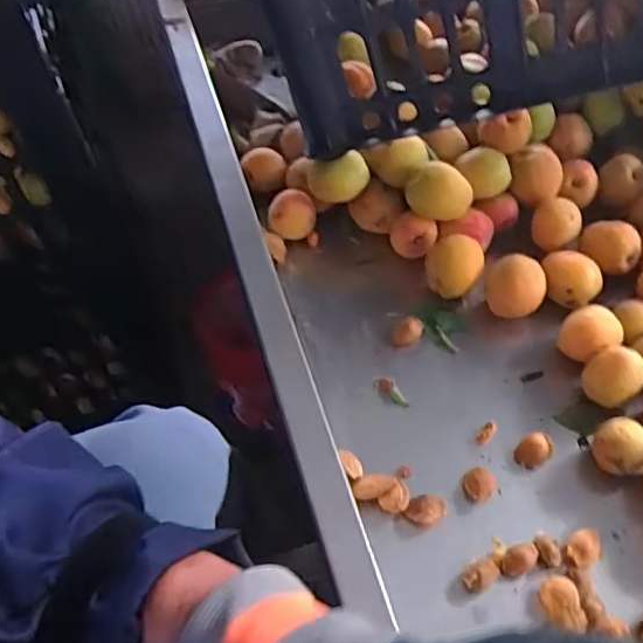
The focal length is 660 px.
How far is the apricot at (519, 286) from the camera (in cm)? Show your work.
Endpoints: (515, 253), (515, 319)
Physical size ≈ 5.5 cm
Apparent size = 319 - 253 = 66 px
Depth = focal length × physical size / apparent size = 660 × 5.5 / 66 = 55.0 cm
